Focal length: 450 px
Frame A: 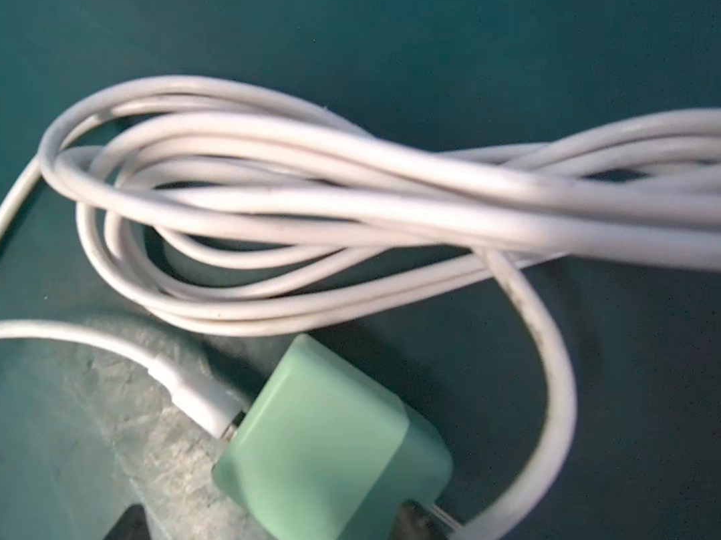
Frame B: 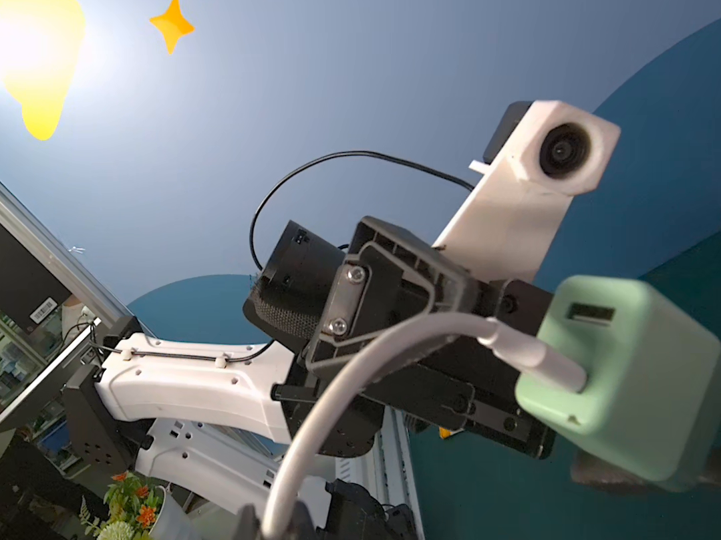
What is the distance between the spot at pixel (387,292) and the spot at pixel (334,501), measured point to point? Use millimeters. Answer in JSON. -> {"answer_mm": 330}
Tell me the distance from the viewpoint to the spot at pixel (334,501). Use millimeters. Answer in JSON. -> {"answer_mm": 447}
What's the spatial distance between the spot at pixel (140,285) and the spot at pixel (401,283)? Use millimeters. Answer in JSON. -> {"answer_mm": 635}
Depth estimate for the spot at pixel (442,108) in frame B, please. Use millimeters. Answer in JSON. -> {"answer_mm": 617}
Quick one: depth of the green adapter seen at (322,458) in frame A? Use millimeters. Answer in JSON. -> {"answer_mm": 104}
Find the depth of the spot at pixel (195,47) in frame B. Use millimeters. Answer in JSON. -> {"answer_mm": 559}
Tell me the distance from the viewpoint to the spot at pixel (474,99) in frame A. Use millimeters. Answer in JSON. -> {"answer_mm": 136}
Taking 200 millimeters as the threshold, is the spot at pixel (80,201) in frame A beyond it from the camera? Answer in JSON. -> {"answer": false}
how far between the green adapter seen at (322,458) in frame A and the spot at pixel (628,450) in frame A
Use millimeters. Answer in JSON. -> {"answer_mm": 83}
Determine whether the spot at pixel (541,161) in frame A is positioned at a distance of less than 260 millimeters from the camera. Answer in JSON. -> {"answer": true}
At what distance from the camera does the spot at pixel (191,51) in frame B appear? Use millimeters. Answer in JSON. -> {"answer_mm": 560}
